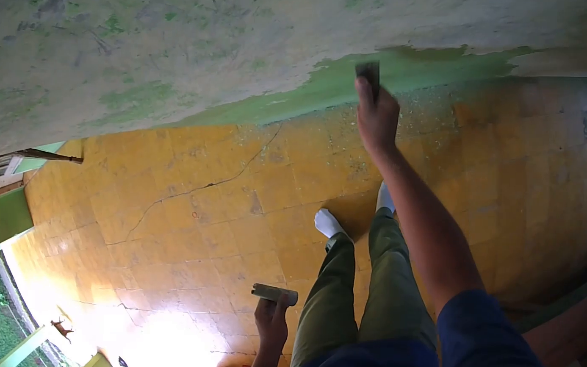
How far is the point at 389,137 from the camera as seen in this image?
38.7cm

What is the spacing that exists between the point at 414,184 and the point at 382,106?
0.417ft

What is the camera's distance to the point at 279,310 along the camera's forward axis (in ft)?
1.50

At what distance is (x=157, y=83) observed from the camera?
25.4cm

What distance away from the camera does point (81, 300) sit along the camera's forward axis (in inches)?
73.89

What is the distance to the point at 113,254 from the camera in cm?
157.9

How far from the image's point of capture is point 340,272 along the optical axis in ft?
3.06

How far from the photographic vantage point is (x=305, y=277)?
1.32m

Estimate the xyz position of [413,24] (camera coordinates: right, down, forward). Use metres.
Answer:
(0.145, -0.200, 0.253)

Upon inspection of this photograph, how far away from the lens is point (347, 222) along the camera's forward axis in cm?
117.9

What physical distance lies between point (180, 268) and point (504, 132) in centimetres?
194.6

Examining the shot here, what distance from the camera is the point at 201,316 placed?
60.57 inches

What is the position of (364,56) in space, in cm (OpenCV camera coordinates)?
(11.3, -20.6, 37.4)

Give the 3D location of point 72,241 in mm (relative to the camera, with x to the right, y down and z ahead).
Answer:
(-2053, 491, 1711)
